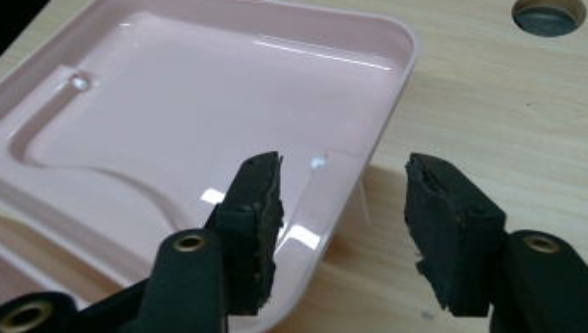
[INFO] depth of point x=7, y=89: 220 mm.
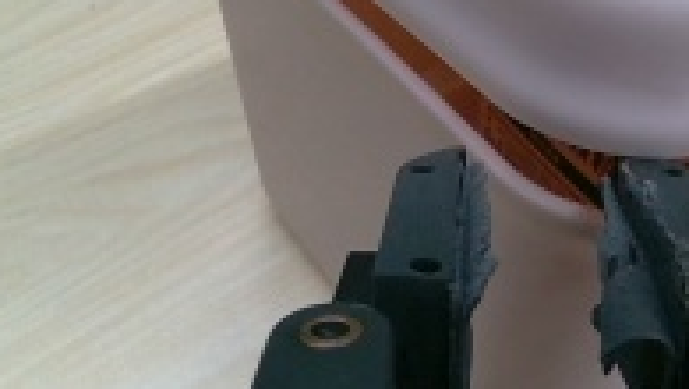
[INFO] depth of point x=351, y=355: 69 mm.
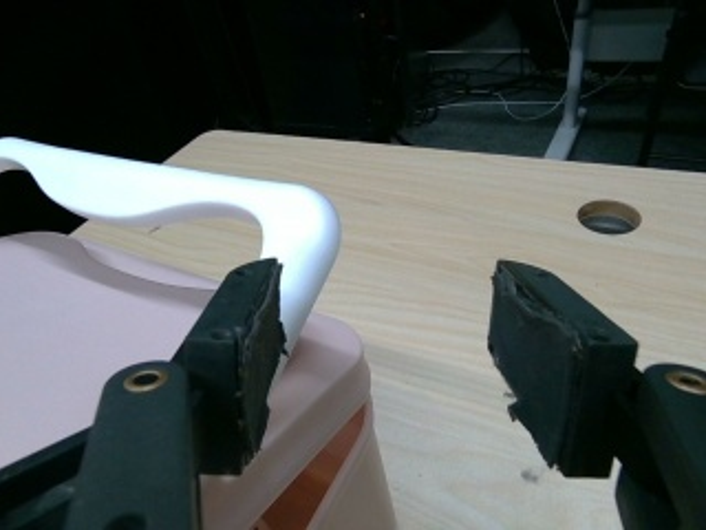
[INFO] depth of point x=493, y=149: 1667 mm.
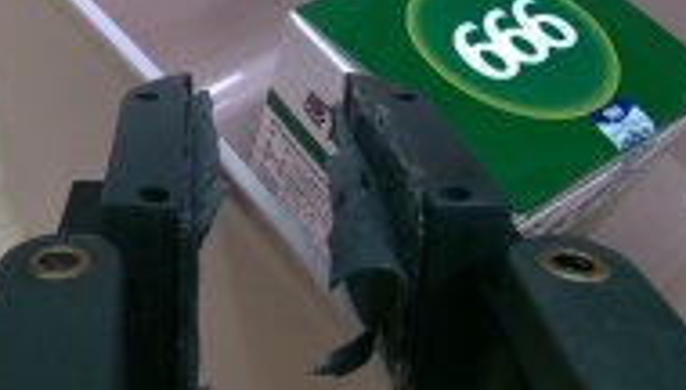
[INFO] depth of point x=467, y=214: 79 mm.
